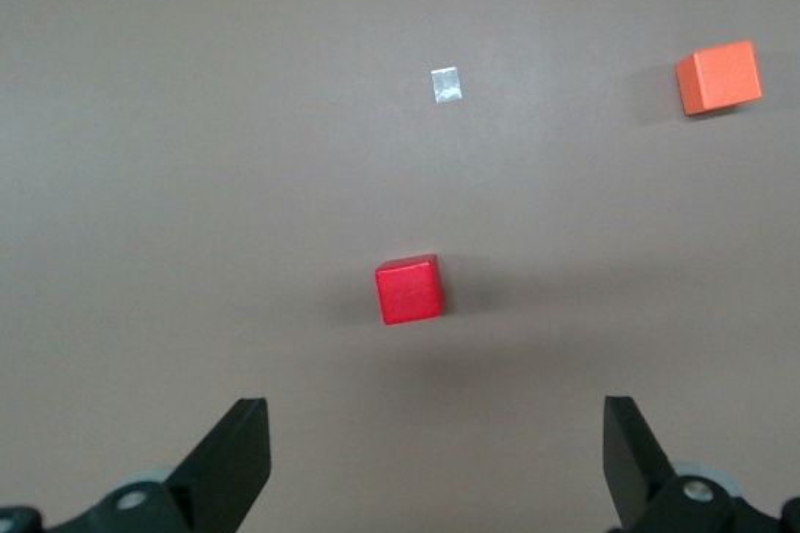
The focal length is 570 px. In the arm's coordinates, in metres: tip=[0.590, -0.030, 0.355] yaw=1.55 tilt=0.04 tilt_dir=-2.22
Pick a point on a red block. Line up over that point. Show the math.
Red block: at (408, 283)
Where the gripper would land: (475, 236)
Gap right in the image ≈ -0.055 m
Gap up in the image ≈ -0.032 m
Image right, in the arm's axes = (cos(yaw), sin(yaw)) = (cos(1.55), sin(1.55)) = (0.021, 1.000)
Image up, in the arm's axes = (-sin(yaw), cos(yaw)) = (-1.000, 0.021)
Move = gap right × image right + gap up × image up = -0.055 × (0.021, 1.000) + (-0.032) × (-1.000, 0.021) = (0.031, -0.056) m
Goal = tip + move = (0.590, -0.030) + (0.031, -0.056) = (0.621, -0.086) m
Distance to move = √(0.031² + (-0.056)²) = 0.064 m
Lined up to begin with (within 0.02 m)? 0.064 ≥ 0.02, so no
